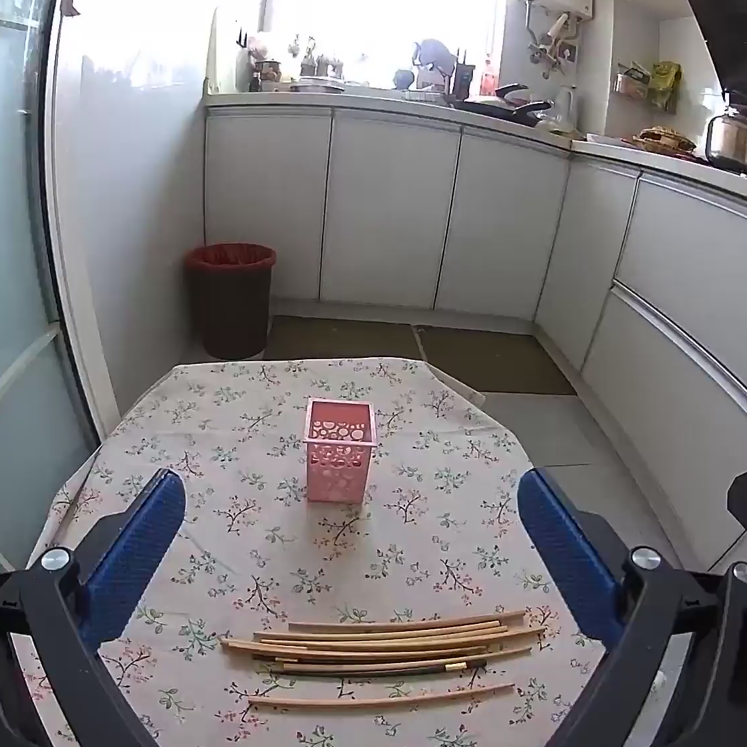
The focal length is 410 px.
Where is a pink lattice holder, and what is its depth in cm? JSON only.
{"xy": [337, 471], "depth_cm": 43.9}
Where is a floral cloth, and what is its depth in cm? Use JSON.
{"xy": [437, 541], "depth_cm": 43.0}
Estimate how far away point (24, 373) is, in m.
0.347
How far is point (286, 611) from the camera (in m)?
0.340
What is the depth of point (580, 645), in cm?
30.1
